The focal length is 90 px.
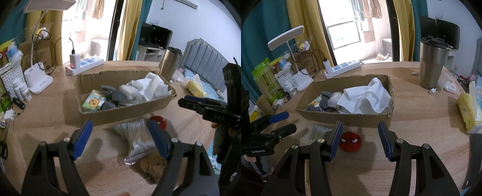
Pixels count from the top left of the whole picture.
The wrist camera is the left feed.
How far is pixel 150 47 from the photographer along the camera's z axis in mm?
1156

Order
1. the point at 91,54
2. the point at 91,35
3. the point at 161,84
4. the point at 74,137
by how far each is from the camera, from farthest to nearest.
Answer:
1. the point at 91,54
2. the point at 91,35
3. the point at 161,84
4. the point at 74,137

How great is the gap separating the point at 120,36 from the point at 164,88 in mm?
987

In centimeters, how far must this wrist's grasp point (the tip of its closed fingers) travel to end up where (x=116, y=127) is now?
6.1

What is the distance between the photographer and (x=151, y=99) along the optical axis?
243 mm

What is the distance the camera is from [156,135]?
8.6 centimetres

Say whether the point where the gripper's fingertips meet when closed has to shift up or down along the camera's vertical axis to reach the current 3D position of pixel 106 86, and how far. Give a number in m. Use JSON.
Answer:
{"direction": "up", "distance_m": 0.062}

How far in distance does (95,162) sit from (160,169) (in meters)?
0.124

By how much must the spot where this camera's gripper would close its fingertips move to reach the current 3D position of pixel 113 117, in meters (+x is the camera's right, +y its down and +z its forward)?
(-0.013, 0.006, 0.057)

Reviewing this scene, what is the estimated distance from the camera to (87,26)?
1744 mm

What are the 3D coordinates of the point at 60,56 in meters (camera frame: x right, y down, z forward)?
(-0.348, -0.246, 0.424)

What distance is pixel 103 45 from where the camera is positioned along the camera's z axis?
205.6 cm

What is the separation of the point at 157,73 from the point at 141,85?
290mm

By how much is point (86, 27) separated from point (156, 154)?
2.661 m

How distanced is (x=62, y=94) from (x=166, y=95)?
1.041 ft

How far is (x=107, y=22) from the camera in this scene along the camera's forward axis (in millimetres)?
1354

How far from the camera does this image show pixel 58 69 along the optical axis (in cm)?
35.2

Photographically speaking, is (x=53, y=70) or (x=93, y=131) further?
(x=53, y=70)

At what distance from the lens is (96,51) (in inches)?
87.33

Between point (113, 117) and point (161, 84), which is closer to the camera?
point (113, 117)

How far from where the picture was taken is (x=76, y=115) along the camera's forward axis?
0.694ft

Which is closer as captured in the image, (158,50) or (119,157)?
(119,157)

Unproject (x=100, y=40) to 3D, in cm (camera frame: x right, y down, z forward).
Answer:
(-52.7, -153.0, 212.8)

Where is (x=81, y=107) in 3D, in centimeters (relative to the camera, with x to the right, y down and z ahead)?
(-7.9, 2.0, 17.5)

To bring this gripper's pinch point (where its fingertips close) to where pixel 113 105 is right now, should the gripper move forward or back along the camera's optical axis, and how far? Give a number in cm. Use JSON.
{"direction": "forward", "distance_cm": 7.5}

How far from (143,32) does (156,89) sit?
162.2cm

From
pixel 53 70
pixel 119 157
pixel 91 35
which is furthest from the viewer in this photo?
pixel 91 35
